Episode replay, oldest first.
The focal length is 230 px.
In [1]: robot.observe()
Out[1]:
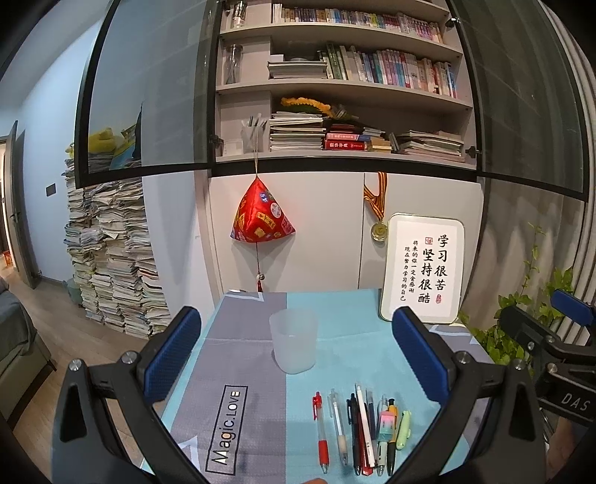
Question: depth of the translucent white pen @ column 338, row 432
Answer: From where the picture was taken, the translucent white pen @ column 338, row 432 is about 22.7 cm away.

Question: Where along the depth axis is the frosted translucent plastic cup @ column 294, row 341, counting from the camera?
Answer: The image puts the frosted translucent plastic cup @ column 294, row 341 at a depth of 31.6 cm.

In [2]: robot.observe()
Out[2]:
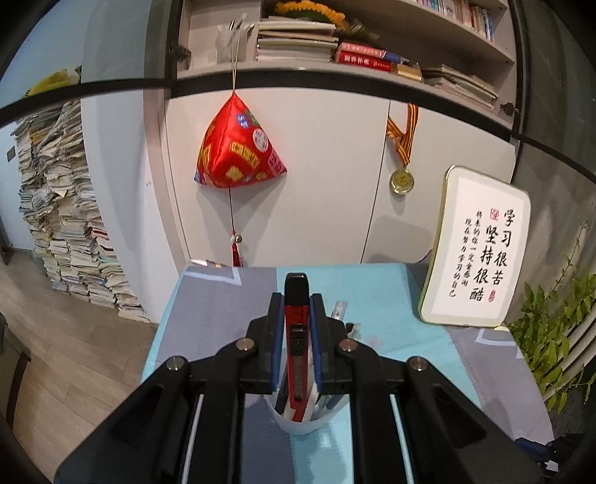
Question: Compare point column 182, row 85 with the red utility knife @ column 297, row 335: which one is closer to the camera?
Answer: In the depth comparison of point column 182, row 85 and the red utility knife @ column 297, row 335, the closer one is the red utility knife @ column 297, row 335.

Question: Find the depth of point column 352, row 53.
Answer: Relative to the camera, point column 352, row 53 sits at a depth of 37.1 cm.

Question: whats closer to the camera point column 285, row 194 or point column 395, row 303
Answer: Of point column 285, row 194 and point column 395, row 303, the lower depth value goes to point column 395, row 303.

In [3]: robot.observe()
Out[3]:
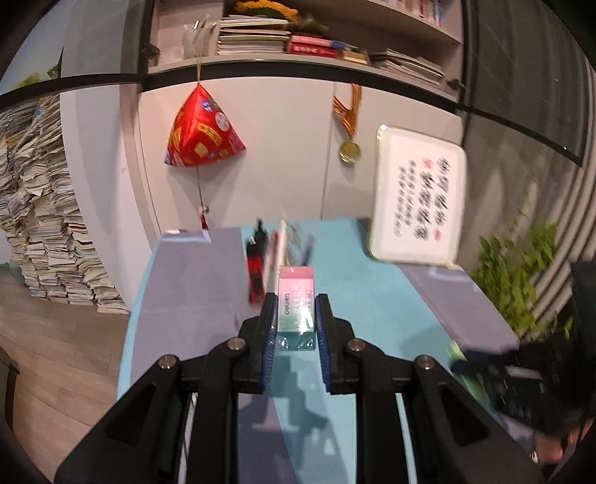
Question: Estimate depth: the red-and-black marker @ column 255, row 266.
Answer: The red-and-black marker @ column 255, row 266 lies at roughly 21.6 cm from the camera.

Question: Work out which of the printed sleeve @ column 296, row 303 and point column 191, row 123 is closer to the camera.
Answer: Of the printed sleeve @ column 296, row 303 and point column 191, row 123, the shallower in depth is the printed sleeve @ column 296, row 303.

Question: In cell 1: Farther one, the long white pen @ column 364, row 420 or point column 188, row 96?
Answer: Of the pair the long white pen @ column 364, row 420 and point column 188, row 96, the one farther out is point column 188, row 96.

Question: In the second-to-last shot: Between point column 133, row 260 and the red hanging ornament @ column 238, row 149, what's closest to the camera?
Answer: The nearer to the camera, of point column 133, row 260 and the red hanging ornament @ column 238, row 149, is the red hanging ornament @ column 238, row 149.

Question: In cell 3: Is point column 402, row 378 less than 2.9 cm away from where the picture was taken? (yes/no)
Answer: No.

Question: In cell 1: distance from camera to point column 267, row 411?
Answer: Measured from the camera, point column 267, row 411 is 26.7 cm away.

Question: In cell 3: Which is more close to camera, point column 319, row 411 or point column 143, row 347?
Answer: Depth-wise, of point column 319, row 411 and point column 143, row 347, the nearer is point column 319, row 411.

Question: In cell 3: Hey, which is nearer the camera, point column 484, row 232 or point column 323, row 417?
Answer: When point column 484, row 232 and point column 323, row 417 are compared by distance to the camera, the closer is point column 323, row 417.

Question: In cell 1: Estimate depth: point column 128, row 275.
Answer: The scene depth at point column 128, row 275 is 89.2 cm.

